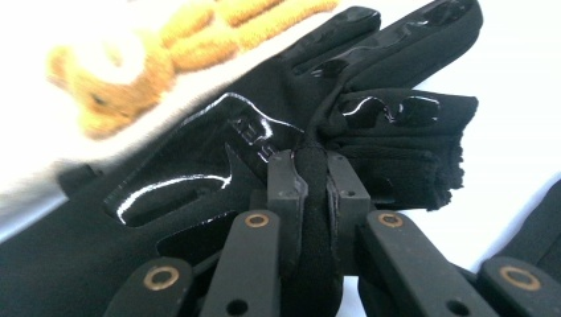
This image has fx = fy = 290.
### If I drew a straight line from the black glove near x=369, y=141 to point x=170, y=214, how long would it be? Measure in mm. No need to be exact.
67 millimetres

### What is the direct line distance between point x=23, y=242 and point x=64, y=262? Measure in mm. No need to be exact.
14 millimetres

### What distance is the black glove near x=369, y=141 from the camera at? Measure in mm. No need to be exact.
95 millimetres

